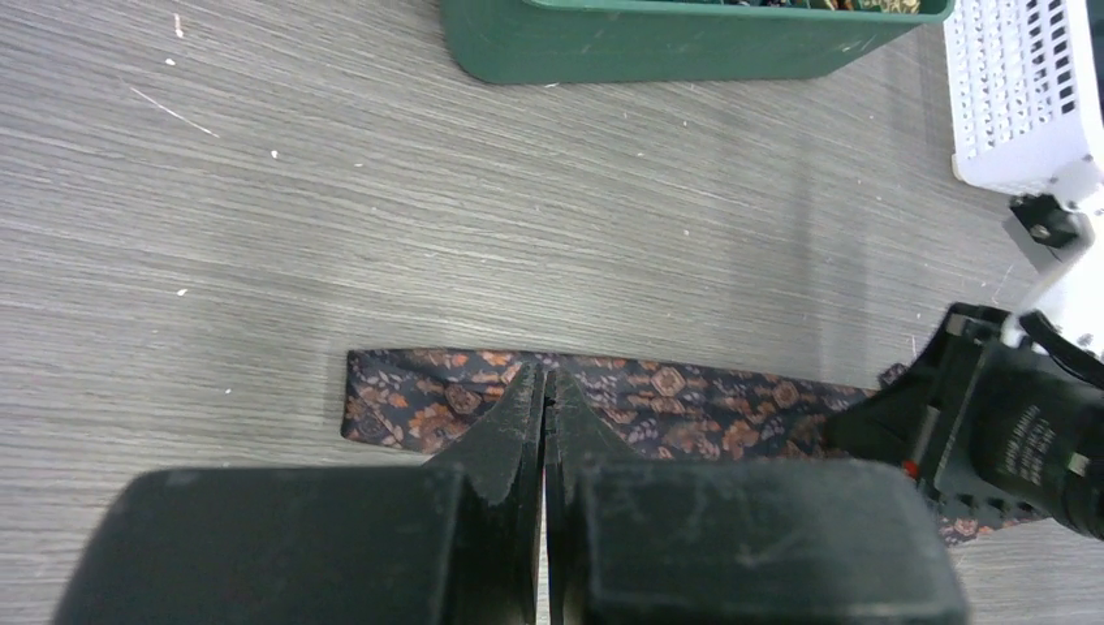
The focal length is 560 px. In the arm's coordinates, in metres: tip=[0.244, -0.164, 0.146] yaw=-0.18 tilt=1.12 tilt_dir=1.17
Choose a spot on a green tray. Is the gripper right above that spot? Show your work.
Green tray: at (522, 42)
Spot straight below the gripper: (433, 403)
Gap right in the picture ~ 0.020 m
Gap up in the picture ~ 0.158 m
Picture right, in the arm's axes = (cos(yaw), sin(yaw)) = (cos(-0.18), sin(-0.18)) = (0.984, -0.179)
Picture up, in the arm's axes = (-sin(yaw), cos(yaw)) = (0.179, 0.984)
Move = gap right * picture right + gap up * picture up = 0.020 * (0.984, -0.179) + 0.158 * (0.179, 0.984) = (0.048, 0.152) m
Goal = tip + move = (0.244, -0.164) + (0.048, 0.152) = (0.292, -0.012) m
Distance to move = sqrt(0.048**2 + 0.152**2) = 0.159 m
Lined up (within 0.02 m)? 0.159 >= 0.02, so no
